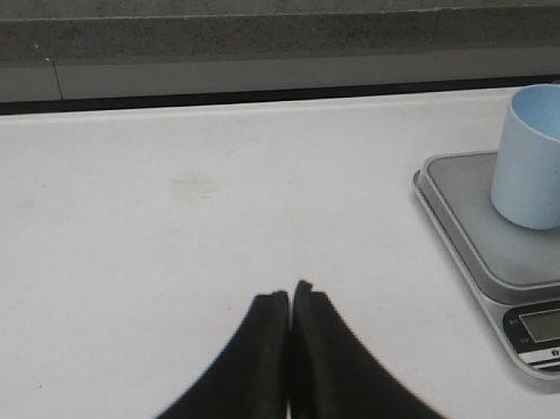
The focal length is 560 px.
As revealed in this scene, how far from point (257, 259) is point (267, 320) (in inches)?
12.55

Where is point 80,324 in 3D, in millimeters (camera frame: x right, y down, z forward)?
(-133, 76, 376)

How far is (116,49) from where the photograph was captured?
52.4cm

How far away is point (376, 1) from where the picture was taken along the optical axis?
0.554m

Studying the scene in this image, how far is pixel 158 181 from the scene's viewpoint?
491mm

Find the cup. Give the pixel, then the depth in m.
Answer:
(552, 154), 0.351 m

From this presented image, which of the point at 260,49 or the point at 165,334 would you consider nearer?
the point at 165,334

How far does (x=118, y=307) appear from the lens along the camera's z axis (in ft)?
1.270

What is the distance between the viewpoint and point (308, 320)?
0.105 meters

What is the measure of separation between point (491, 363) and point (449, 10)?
1.162 ft

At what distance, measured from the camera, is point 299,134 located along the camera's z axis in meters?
0.551

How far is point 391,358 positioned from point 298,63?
33.7cm

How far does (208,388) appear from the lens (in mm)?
80

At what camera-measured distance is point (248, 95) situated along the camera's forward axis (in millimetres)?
600

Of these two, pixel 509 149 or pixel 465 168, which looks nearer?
pixel 509 149

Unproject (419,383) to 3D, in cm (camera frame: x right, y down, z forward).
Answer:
(8.7, 10.9, 35.0)

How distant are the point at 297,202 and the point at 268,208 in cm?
2.5

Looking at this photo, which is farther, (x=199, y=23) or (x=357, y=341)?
(x=199, y=23)
